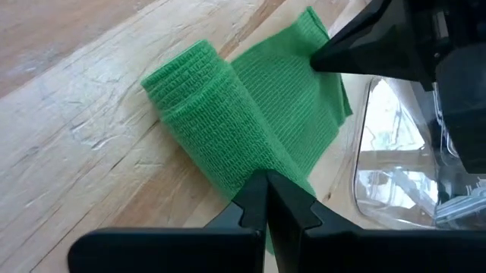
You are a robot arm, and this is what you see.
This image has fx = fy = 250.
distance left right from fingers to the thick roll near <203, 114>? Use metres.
Left: 0.028 metres
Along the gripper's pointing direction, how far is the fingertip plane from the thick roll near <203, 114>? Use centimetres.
Approximately 0.6 centimetres
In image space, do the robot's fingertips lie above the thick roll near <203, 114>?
No
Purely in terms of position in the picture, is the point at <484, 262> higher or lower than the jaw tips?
Lower
